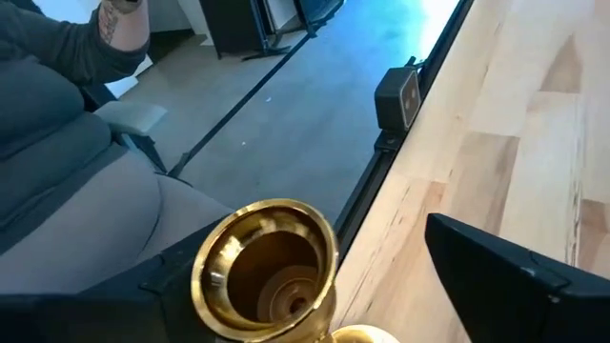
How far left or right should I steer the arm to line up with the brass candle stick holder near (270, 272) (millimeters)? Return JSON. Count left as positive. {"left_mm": 22}
